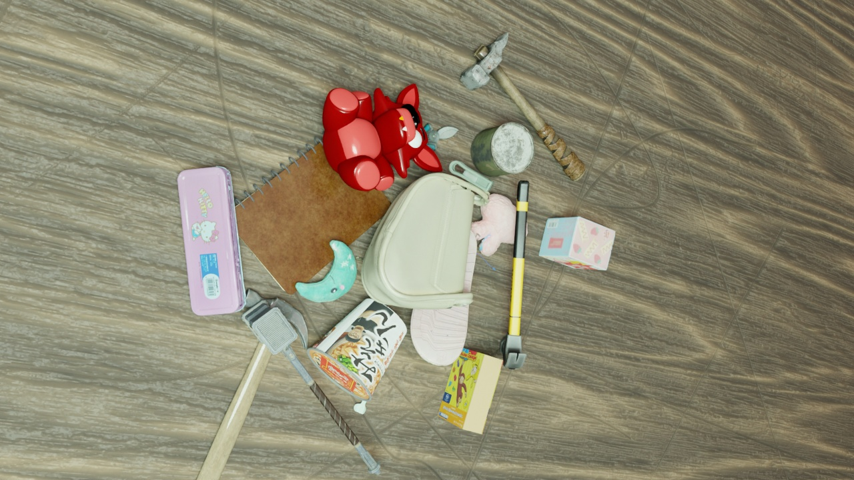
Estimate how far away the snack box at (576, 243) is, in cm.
115.2
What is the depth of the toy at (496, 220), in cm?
110.2
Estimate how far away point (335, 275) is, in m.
0.950
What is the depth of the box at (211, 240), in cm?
88.5
